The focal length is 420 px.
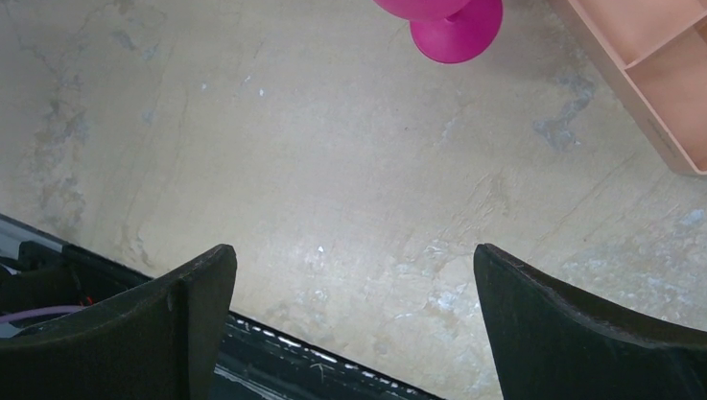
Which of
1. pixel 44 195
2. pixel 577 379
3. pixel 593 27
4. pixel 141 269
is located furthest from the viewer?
pixel 44 195

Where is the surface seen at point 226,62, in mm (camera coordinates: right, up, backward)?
(-129, 140, -428)

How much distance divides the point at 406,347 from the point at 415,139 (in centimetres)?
18.8

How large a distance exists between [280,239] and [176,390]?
319 millimetres

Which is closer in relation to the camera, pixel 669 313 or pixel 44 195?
pixel 669 313

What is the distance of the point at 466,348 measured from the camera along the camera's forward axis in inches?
14.05

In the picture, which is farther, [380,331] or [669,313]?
[380,331]

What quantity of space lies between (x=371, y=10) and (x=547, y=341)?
343mm

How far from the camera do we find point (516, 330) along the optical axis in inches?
4.31

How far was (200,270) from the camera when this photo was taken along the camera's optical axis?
117 millimetres

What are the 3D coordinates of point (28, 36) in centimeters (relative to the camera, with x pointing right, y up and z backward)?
(-41.4, 20.8, -53.4)

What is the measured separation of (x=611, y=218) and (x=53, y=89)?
629 millimetres

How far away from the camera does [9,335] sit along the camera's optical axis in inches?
17.41

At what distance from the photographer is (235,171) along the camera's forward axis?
1.418 ft

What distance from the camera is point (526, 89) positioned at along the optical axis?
12.90 inches

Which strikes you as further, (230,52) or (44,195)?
(44,195)

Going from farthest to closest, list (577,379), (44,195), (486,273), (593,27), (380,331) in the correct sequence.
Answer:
1. (44,195)
2. (380,331)
3. (593,27)
4. (486,273)
5. (577,379)

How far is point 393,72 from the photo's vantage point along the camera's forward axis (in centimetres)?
36.6

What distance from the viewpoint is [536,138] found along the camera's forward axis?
12.87 inches

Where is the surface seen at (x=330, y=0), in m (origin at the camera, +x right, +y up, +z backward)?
(-0.021, 0.182, -0.383)

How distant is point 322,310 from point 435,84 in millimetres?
234

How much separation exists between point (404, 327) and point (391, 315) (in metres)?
0.016

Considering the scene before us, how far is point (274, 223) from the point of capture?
1.376 ft
